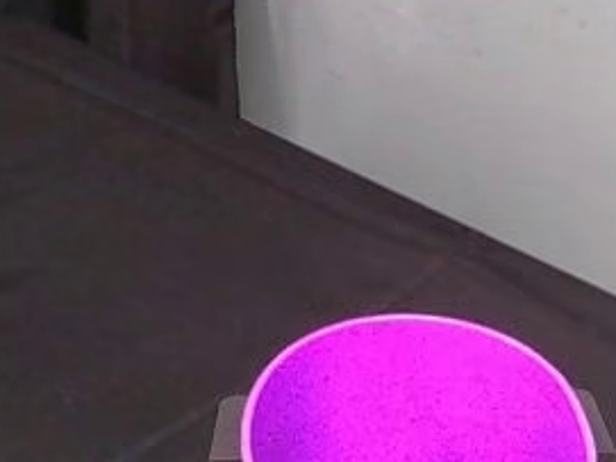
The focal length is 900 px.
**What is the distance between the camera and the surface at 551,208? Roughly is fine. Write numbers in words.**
thirty-one inches

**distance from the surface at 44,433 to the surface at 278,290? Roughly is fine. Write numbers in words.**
five inches

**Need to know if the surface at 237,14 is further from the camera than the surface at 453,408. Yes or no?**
yes

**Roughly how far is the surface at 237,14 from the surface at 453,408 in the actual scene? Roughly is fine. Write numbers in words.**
thirty-seven inches

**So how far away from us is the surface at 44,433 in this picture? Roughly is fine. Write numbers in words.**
fourteen inches

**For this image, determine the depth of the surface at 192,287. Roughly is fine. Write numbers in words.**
eighteen inches

